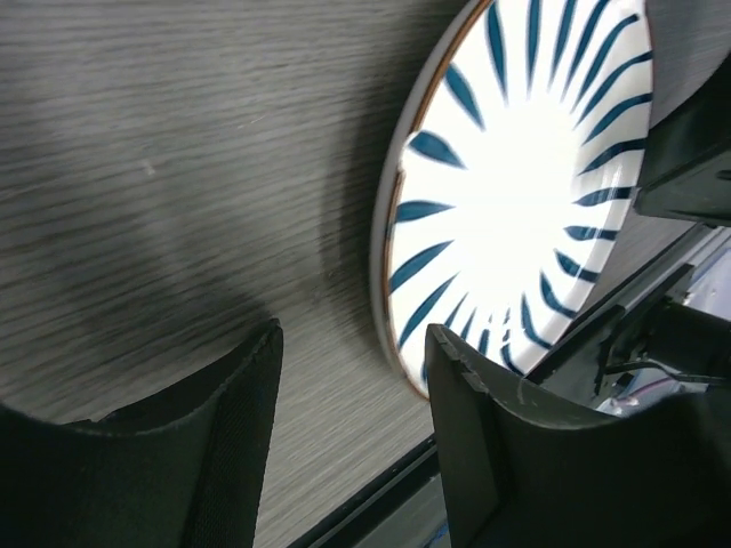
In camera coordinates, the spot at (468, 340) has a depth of 21.7 centimeters.
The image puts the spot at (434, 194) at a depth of 16.6 centimeters.
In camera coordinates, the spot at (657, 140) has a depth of 25.8 centimeters.
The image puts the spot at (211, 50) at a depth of 10.8 centimeters.
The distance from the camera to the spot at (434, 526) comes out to 29.0 centimeters.
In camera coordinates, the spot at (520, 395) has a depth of 8.6 centimeters.
